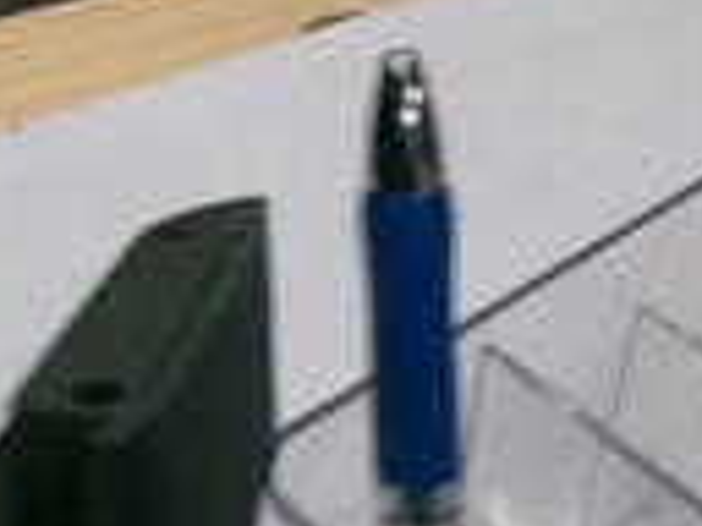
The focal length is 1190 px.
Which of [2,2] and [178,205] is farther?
[2,2]

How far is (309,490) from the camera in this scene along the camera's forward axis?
146 millimetres

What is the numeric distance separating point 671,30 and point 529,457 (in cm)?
30.4

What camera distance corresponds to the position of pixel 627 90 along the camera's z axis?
412 millimetres

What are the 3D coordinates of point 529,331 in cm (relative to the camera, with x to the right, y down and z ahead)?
(2.8, 1.1, 18.0)

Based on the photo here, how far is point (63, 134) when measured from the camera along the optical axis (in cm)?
37.4

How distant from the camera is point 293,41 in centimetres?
42.4

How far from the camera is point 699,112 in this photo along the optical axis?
15.93 inches

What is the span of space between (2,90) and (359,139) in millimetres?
132

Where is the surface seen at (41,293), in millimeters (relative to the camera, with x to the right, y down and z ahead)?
(-79, 8, 319)

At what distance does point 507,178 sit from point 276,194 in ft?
0.234

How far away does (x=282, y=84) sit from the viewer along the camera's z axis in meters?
0.402

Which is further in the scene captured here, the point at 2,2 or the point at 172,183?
the point at 2,2

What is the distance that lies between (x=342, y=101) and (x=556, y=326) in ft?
0.731

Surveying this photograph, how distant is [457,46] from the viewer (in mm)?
426

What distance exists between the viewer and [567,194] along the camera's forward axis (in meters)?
0.363
